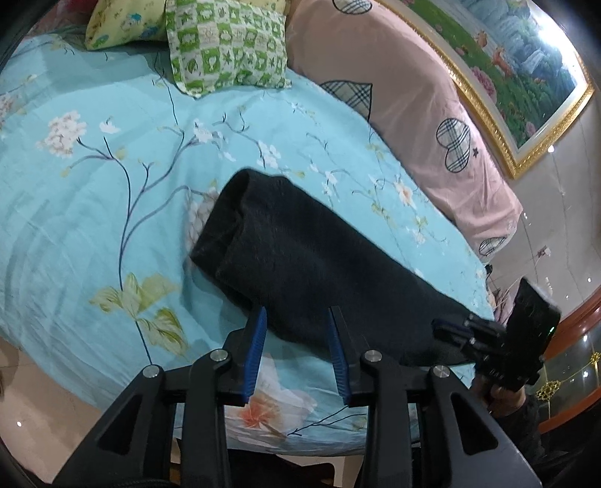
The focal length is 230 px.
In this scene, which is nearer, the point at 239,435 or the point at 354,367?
the point at 354,367

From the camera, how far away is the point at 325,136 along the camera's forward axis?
445 mm

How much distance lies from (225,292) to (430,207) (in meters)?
0.741

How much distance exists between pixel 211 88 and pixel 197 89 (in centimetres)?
3.5

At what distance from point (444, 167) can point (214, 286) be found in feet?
2.649

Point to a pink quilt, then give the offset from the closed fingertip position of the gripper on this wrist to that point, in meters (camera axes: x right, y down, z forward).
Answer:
(413, 90), offset (0.337, -0.497, 0.342)

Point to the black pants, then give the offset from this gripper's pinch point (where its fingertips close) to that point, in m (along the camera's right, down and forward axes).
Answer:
(301, 255), offset (0.005, -0.033, 0.055)

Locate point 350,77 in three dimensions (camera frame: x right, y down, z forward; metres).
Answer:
(0.155, -0.490, 0.497)

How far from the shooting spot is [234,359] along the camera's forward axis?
0.075 meters

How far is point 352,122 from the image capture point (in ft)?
1.778

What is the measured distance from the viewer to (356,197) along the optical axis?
0.392 m

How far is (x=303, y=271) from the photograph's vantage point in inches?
7.20

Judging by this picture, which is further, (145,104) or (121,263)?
(145,104)

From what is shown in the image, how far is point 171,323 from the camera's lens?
13.0 cm

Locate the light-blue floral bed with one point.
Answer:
[94,210]

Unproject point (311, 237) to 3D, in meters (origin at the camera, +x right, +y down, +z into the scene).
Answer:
(0.014, -0.013, 0.199)

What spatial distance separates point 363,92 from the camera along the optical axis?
0.523 metres

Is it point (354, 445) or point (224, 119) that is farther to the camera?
point (224, 119)

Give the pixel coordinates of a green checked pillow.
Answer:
[229, 41]

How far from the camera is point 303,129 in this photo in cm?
40.5
